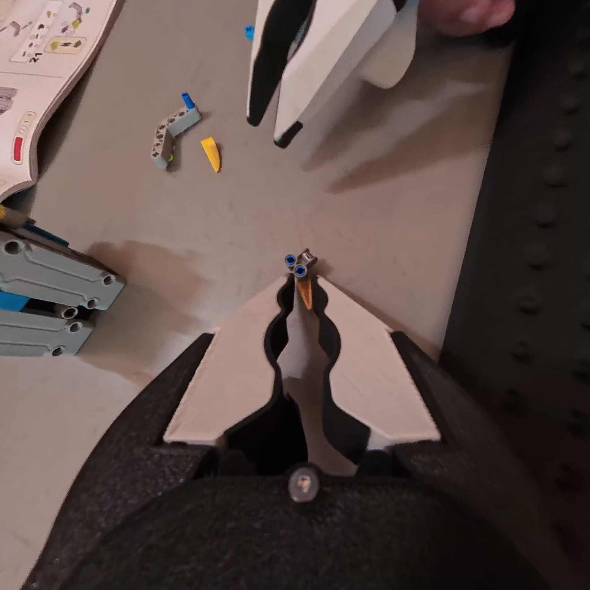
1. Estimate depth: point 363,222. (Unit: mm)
The z-distance from the camera to point 363,222 is 164 millimeters.
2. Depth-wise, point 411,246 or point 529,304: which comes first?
For point 411,246 versus point 529,304, closer to the camera is point 529,304.
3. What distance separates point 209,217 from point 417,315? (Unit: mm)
The distance separating point 209,217 and point 417,315 is roughly 139 millimeters.
